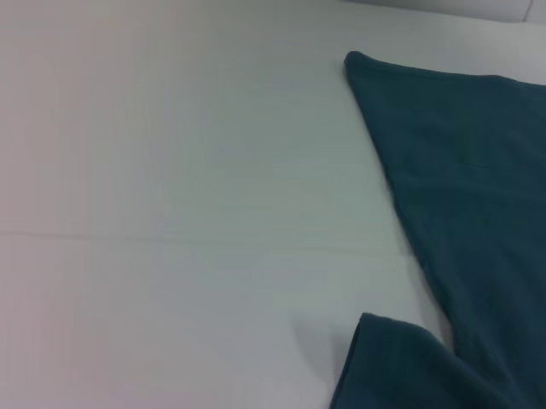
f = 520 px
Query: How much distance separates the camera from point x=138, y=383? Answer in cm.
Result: 22.2 cm
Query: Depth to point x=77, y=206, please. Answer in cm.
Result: 30.8 cm
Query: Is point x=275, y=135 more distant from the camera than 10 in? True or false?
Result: true
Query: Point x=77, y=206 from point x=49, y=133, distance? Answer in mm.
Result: 87 mm
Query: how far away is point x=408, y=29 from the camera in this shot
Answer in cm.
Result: 69.8 cm
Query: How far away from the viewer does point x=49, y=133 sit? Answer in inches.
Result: 14.4 in
